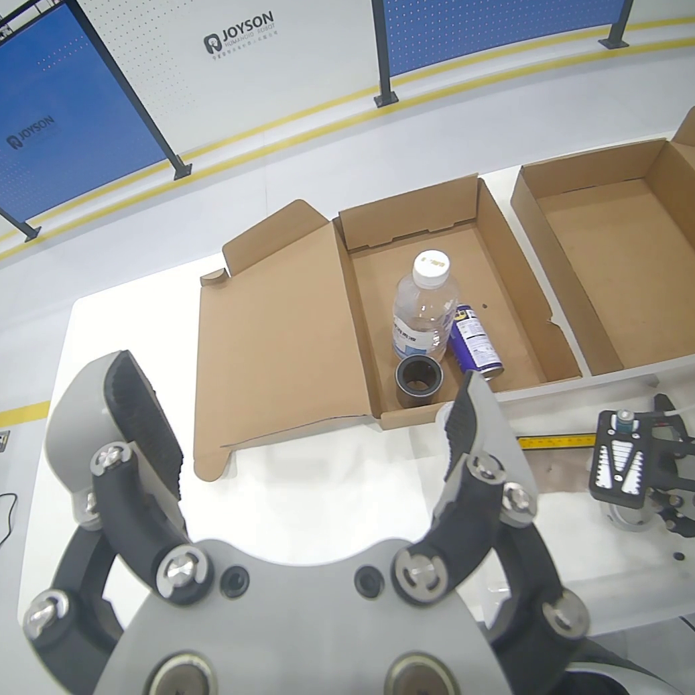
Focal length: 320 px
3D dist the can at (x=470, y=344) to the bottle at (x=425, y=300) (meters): 0.12
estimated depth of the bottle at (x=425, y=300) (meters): 0.30
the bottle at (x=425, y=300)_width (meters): 0.06
